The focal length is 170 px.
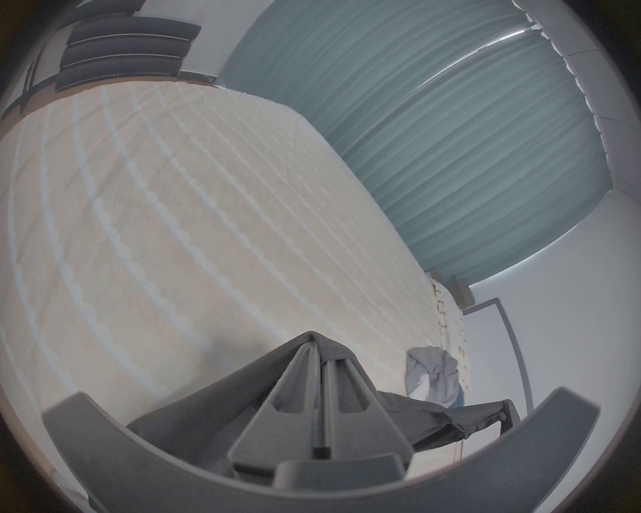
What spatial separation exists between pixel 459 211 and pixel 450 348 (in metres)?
1.015

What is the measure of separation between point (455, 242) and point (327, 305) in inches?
58.00

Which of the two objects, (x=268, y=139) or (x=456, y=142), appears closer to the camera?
(x=268, y=139)

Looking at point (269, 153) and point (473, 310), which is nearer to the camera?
point (269, 153)

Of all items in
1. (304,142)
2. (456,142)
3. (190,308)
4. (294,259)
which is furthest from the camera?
(456,142)

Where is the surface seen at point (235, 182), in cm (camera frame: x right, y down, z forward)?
(-16.6, -14.7, 30.8)

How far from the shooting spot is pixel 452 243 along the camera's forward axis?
125.9 centimetres

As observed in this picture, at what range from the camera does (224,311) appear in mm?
199

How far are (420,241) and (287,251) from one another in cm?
140.8

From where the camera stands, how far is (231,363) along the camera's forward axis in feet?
0.569

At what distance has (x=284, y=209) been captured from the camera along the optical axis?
0.376m

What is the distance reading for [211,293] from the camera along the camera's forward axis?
0.198 meters

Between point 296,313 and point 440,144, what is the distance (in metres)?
1.428

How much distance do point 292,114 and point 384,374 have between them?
1.215 meters

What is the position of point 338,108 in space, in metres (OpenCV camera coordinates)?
(0.146, -1.129, 1.069)

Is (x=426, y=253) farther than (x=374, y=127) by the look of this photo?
Yes

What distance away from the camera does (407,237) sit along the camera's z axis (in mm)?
1399

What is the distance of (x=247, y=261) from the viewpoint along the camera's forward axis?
10.09 inches

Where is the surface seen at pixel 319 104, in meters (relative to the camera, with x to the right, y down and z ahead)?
(0.003, -1.197, 1.097)

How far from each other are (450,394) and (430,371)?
0.109 metres

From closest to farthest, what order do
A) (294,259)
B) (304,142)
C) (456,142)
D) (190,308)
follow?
(190,308), (294,259), (304,142), (456,142)

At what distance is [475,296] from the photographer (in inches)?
47.81

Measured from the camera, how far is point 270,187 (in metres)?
0.376
